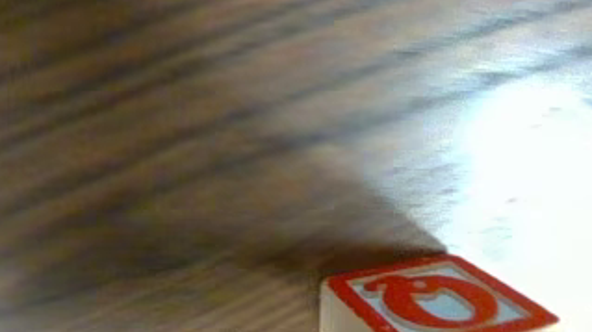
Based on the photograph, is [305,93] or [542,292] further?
[542,292]

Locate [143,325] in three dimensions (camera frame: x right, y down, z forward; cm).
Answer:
(-2.4, 2.5, 9.7)

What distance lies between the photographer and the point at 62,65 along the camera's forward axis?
0.275ft

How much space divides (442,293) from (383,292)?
10 mm

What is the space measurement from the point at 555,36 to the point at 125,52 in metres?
0.079

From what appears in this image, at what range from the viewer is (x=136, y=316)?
0.314 feet

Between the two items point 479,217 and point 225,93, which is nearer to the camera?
point 225,93

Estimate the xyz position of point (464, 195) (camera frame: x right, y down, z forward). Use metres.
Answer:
(0.033, 0.006, 0.114)

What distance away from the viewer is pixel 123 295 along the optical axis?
0.309 feet

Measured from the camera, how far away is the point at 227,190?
9.6 centimetres

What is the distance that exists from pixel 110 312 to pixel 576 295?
0.330ft

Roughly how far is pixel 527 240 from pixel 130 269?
7.9 centimetres

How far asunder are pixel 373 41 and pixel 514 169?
0.041 metres

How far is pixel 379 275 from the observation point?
0.348 feet

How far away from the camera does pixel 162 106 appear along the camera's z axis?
0.090 m

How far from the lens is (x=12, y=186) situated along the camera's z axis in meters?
0.085

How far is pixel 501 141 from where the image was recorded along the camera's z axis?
0.114 m

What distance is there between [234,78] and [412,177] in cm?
3.8

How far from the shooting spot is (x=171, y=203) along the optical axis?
9.4cm

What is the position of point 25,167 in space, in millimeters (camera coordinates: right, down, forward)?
(-37, 0, 85)

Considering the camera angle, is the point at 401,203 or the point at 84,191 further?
the point at 401,203
